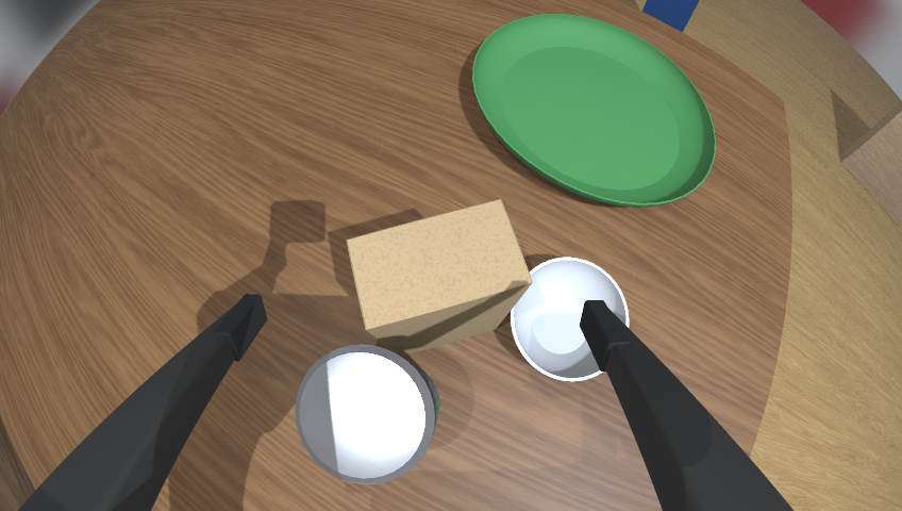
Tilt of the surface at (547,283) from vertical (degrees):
43
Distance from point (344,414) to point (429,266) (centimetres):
7.7
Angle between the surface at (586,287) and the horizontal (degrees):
48
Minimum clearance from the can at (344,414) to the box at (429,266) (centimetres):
0.5
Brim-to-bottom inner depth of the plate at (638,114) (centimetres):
3.1
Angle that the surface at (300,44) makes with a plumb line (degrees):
90
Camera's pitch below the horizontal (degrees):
70
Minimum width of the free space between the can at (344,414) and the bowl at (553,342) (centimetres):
6.3
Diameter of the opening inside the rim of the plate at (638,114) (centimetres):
27.3
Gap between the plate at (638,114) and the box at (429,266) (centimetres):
9.8
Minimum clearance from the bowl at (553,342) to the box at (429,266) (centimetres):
0.7
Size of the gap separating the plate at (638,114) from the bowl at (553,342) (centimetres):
5.8
